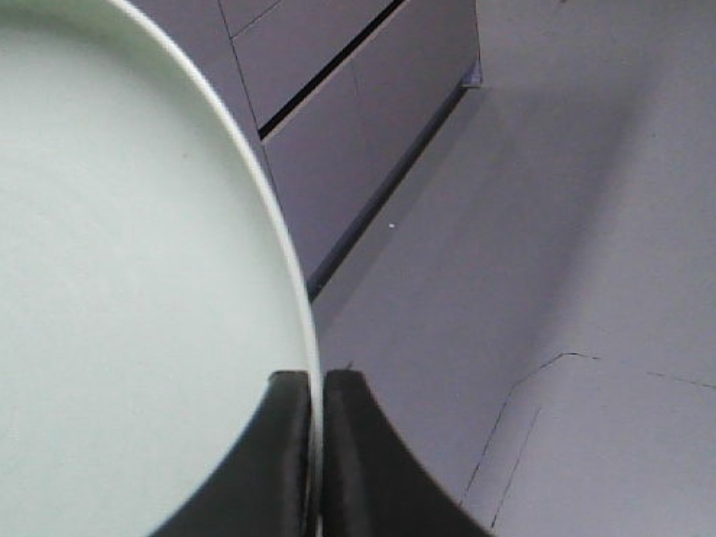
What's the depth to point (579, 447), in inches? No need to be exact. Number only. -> 50
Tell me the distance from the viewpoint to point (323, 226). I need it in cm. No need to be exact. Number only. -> 163
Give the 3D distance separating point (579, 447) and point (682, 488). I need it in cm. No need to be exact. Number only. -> 16
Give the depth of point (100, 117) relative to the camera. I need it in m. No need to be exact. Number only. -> 0.15
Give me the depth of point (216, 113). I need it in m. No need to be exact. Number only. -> 0.13
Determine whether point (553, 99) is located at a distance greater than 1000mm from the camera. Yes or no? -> yes
